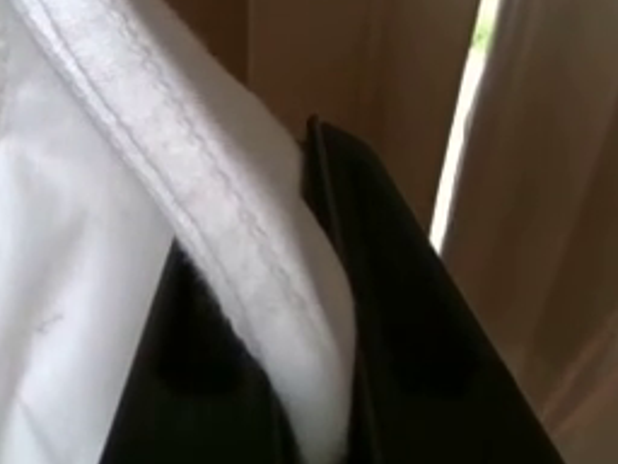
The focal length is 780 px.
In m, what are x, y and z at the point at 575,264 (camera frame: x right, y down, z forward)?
(0.283, 0.033, 0.870)

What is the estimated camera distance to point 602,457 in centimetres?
102.8

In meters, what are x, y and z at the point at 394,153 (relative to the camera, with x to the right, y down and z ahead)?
(0.094, -0.089, 0.879)

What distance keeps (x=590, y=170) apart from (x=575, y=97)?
3.77 inches

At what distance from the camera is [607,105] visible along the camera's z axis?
0.74 meters

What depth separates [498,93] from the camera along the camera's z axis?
73.2 centimetres

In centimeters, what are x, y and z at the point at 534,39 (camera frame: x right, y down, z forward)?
(19.4, -16.7, 68.6)

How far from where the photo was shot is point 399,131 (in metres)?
0.86

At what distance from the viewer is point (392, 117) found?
33.92 inches

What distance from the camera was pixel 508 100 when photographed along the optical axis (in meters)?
0.73

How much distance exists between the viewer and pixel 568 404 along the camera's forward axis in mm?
954

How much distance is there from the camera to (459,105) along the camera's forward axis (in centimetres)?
77.5

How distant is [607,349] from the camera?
2.833 ft
